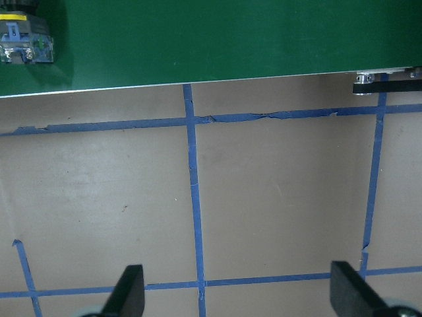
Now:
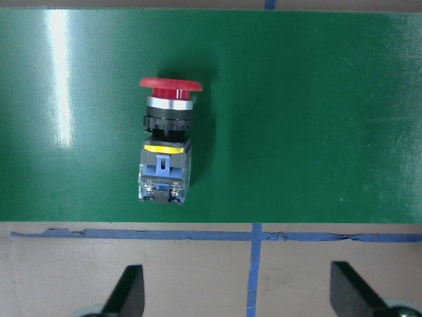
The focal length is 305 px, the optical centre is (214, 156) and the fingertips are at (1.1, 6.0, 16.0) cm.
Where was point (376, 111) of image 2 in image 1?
out of view
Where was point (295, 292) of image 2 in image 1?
[229, 168]
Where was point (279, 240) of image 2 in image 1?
[210, 122]
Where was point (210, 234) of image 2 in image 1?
[151, 122]
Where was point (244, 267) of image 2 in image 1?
[184, 149]
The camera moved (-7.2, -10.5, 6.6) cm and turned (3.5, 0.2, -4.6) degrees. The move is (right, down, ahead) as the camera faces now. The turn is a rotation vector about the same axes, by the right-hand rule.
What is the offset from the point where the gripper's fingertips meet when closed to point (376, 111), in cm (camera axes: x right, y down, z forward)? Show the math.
Same point in image 1: out of view, so can't triangulate
Estimated depth ≈ 21.3 cm
Right of the camera = (x - centre x) × depth / focal length = (376 - 214) × 21.3 / 305 = 11.3 cm
Down from the camera = (y - centre y) × depth / focal length = (111 - 156) × 21.3 / 305 = -3.1 cm
Offset = (right, down, depth) - fingertips = (11.3, -3.1, 21.3) - (1.1, 6.0, 16.0) = (10.2, -9.1, 5.3) cm
Would closing now pinch that exact spot? no
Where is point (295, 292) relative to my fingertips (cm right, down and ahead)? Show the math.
Same point in image 1: (229, 168)
Lens distortion: small
Corrected for the turn = (229, 168) rotated by (-3.5, -0.2, 4.6) degrees = (226, 188)
Shift in y = 188 - 292 = -104 px
Pixels from centre = 188 - 156 = 32 px
Depth = (focal length × move down - pixels from centre × move ahead) / shift = (305 × (-10.5) - 32 × 6.6) / (-104) = (-3202.5 - 211.2) / (-104) = -3413.7 / (-104) = 32.8 cm
Right of the camera = (x - centre x) × depth / focal length = (295 - 214) × 32.8 / 305 = 8.7 cm
Down from the camera = (y - centre y) × depth / focal length = (292 - 156) × 32.8 / 305 = 14.6 cm
Offset = (right, down, depth) - fingertips = (8.7, 14.6, 32.8) - (1.1, 6.0, 16.0) = (7.6, 8.6, 16.8) cm
Would closing now pinch that exact spot? no
